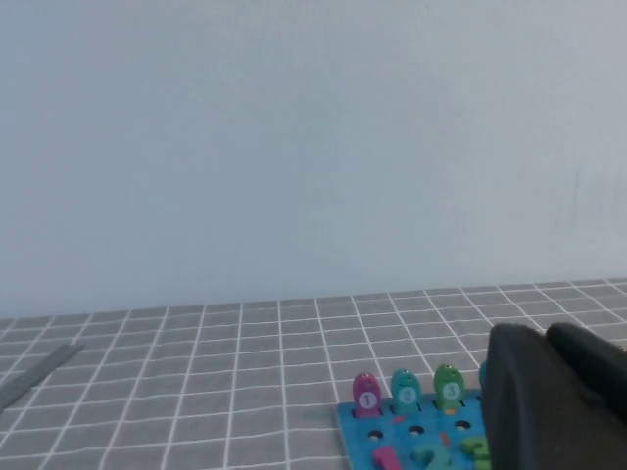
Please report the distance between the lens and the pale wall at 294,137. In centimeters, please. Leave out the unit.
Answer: 72.5
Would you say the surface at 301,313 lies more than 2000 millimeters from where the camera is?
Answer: no
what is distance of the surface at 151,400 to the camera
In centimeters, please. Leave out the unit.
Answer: 56.0
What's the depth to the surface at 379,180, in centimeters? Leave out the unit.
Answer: 75.0
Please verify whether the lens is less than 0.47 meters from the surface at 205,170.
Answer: no
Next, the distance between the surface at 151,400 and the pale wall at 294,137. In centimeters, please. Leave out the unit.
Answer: 34.6
